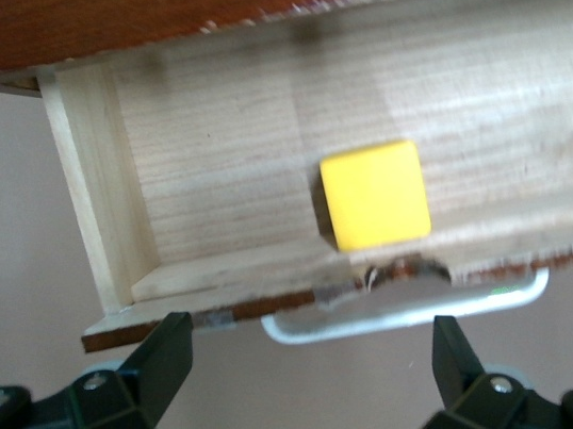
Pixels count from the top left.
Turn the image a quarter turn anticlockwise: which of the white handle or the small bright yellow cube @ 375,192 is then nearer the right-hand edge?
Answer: The white handle.
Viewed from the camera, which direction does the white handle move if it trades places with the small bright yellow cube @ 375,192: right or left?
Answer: Right.
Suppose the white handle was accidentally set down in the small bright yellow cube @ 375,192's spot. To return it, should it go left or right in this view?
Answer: Left.
